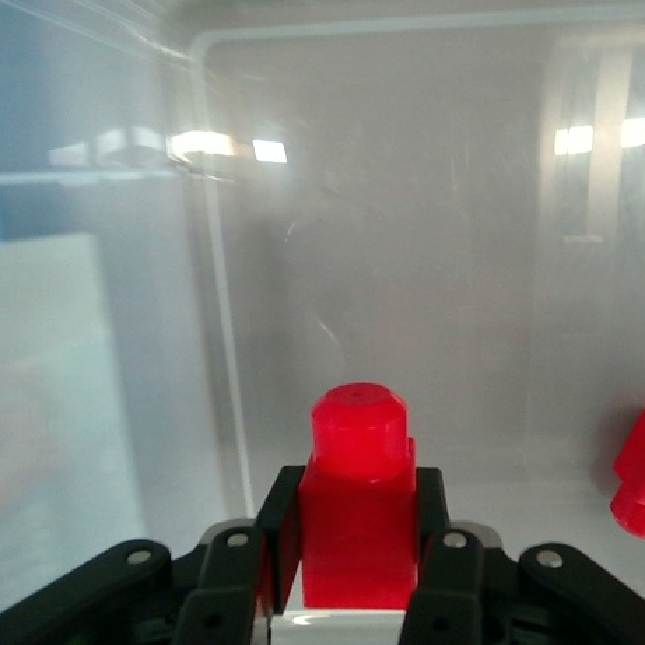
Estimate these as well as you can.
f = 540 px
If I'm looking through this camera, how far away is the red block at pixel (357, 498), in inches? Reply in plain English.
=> From the viewpoint of this photo, the red block at pixel (357, 498) is 5.4 inches away.
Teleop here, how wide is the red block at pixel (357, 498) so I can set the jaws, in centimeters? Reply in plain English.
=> In reality, the red block at pixel (357, 498) is 3.0 centimeters wide.
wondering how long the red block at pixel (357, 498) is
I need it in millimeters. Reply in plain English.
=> The longest measurement of the red block at pixel (357, 498) is around 59 millimeters.
